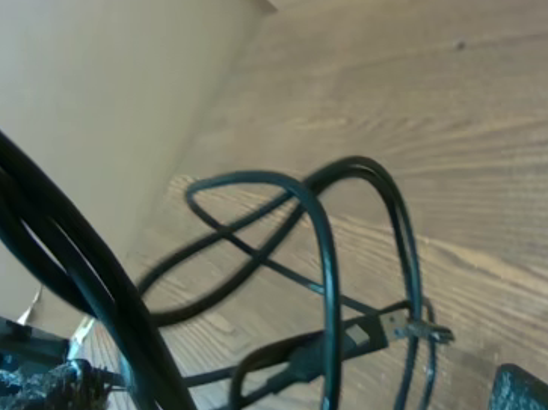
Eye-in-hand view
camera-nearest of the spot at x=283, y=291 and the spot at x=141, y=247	the spot at x=283, y=291
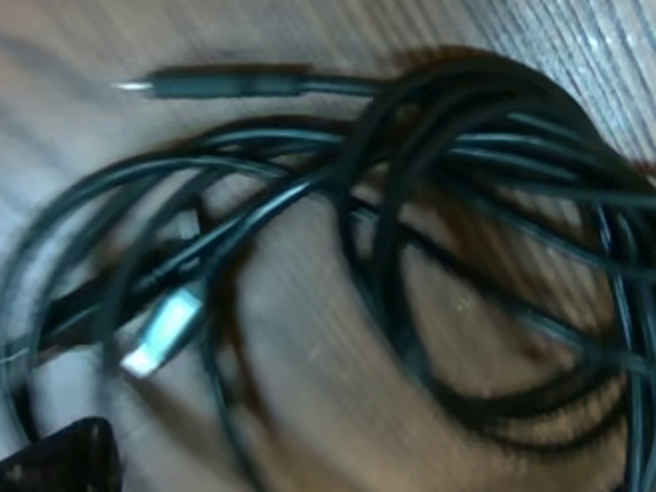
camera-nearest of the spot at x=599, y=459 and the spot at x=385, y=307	the spot at x=385, y=307
